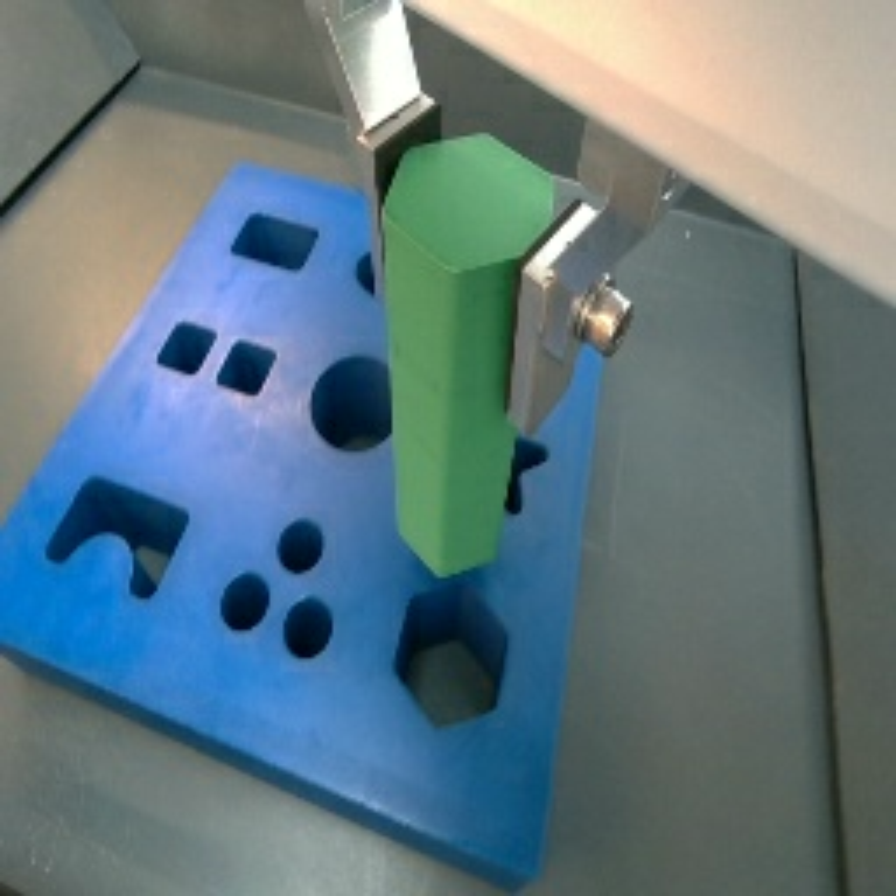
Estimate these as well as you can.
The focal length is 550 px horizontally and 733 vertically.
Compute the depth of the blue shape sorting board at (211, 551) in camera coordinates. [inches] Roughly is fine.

~9 in.

